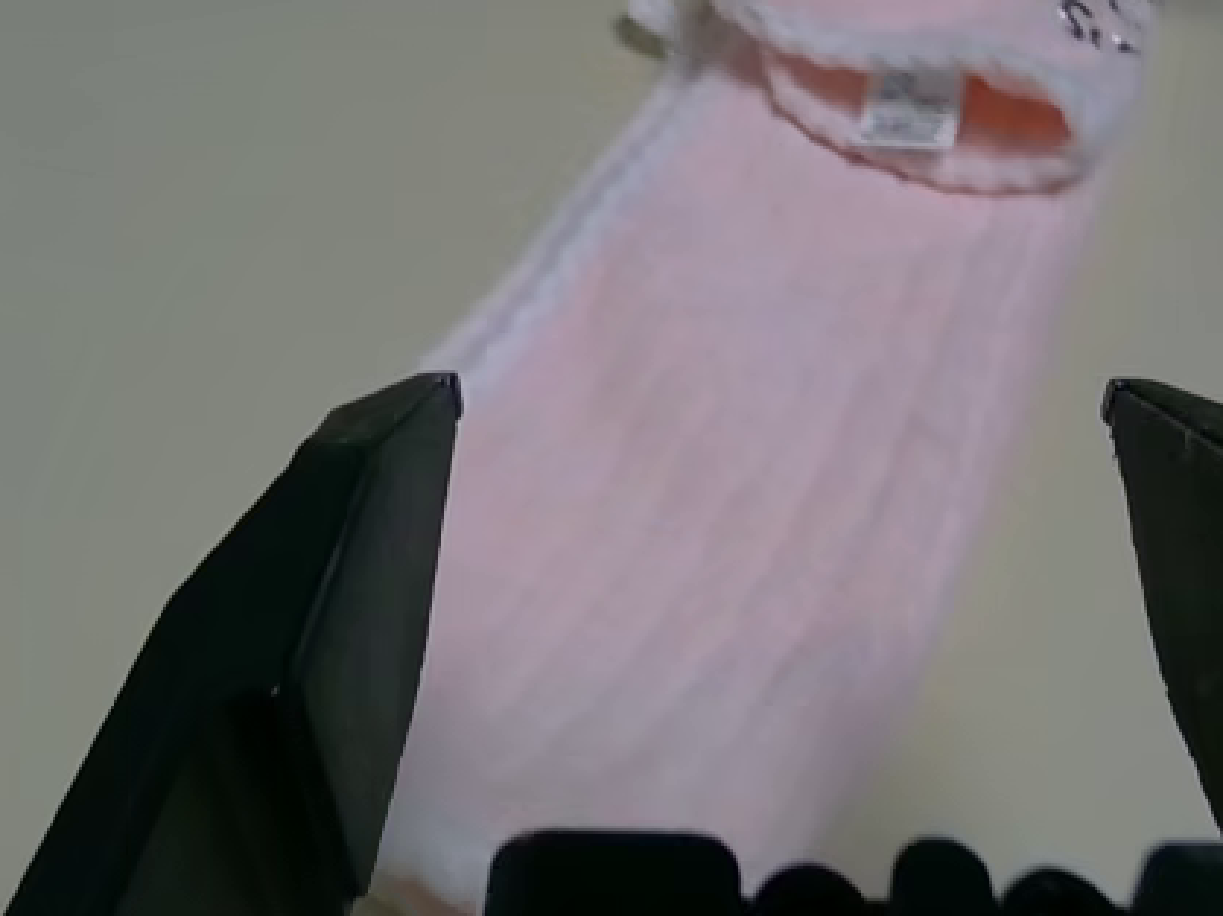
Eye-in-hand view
Q1. Express the location of the small white label relative to the camera as a 3D vector in inches, with the axes being x right, y down, z forward.
A1. (2.5, -2.0, 12.0)

